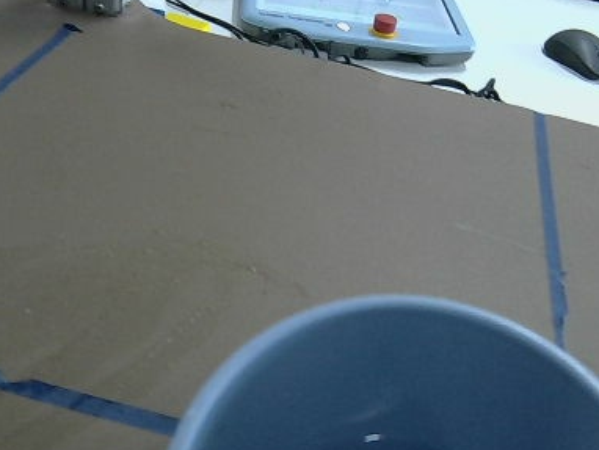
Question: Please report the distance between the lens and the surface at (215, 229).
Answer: roughly 434 mm

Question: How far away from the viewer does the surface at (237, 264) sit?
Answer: roughly 412 mm

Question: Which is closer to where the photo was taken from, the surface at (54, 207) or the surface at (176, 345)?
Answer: the surface at (176, 345)

